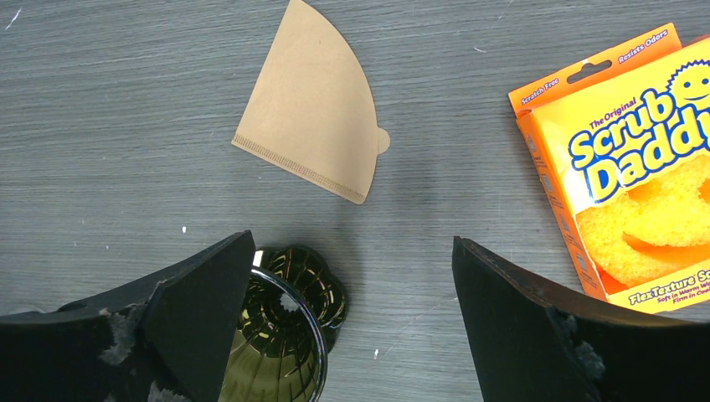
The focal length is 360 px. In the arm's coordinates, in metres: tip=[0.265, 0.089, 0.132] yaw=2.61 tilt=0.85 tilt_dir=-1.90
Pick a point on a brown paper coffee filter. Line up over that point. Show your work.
Brown paper coffee filter: at (309, 129)
Spot straight below the gripper: (389, 216)
Offset right in the image ≈ -0.061 m
Offset up in the image ≈ 0.064 m
Image right, in the arm's axes = (cos(yaw), sin(yaw)) = (cos(2.61), sin(2.61)) = (-0.862, 0.507)
Image up, in the arm's axes = (-sin(yaw), cos(yaw)) = (-0.507, -0.862)
Move = offset right × image right + offset up × image up = -0.061 × (-0.862, 0.507) + 0.064 × (-0.507, -0.862) = (0.020, -0.086) m
Goal = tip + move = (0.265, 0.089) + (0.020, -0.086) = (0.285, 0.003) m
Length of the move = √(0.020² + (-0.086)²) = 0.088 m
Already lined up (within 0.02 m)? 0.088 ≥ 0.02, so no
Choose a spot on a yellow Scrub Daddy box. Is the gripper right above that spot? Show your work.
Yellow Scrub Daddy box: at (614, 126)
Spot straight below the gripper: (389, 216)
Offset right in the image ≈ 0.129 m
Offset up in the image ≈ 0.056 m
Image right, in the arm's axes = (cos(yaw), sin(yaw)) = (cos(2.61), sin(2.61)) = (-0.862, 0.507)
Image up, in the arm's axes = (-sin(yaw), cos(yaw)) = (-0.507, -0.862)
Move = offset right × image right + offset up × image up = 0.129 × (-0.862, 0.507) + 0.056 × (-0.507, -0.862) = (-0.140, 0.017) m
Goal = tip + move = (0.265, 0.089) + (-0.140, 0.017) = (0.125, 0.106) m
Length of the move = √((-0.140)² + 0.017²) = 0.141 m
Lined up (within 0.02 m)? 0.141 ≥ 0.02, so no
